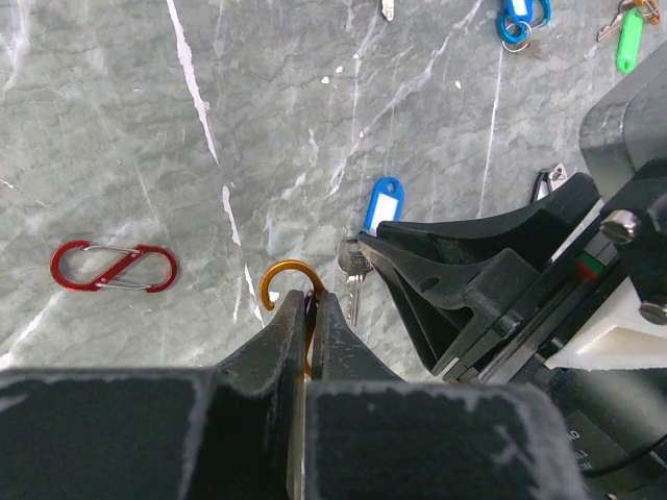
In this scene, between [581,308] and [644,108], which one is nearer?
[644,108]

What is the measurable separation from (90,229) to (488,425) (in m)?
0.191

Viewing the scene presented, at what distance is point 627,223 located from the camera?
0.081 metres

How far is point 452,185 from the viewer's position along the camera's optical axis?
0.872ft

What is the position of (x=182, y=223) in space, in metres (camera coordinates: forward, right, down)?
(0.198, -0.073, -0.014)

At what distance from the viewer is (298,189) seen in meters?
0.221

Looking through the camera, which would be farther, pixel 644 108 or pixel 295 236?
pixel 295 236

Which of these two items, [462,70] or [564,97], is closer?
[462,70]

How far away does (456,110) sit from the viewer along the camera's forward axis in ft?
0.857

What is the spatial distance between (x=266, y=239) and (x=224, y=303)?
0.040 meters

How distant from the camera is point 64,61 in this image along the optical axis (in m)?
0.171

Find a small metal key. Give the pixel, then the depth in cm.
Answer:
(353, 281), 24.1 cm

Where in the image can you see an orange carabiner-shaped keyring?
(290, 264)

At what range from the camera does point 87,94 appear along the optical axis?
175 millimetres

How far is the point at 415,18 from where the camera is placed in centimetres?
24.1

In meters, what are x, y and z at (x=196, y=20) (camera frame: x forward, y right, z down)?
(0.191, -0.064, -0.110)

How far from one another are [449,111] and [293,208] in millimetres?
122

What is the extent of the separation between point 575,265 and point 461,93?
0.177 meters

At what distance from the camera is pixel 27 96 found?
0.547 feet

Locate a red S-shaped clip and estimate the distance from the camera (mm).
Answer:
(115, 267), 183 mm
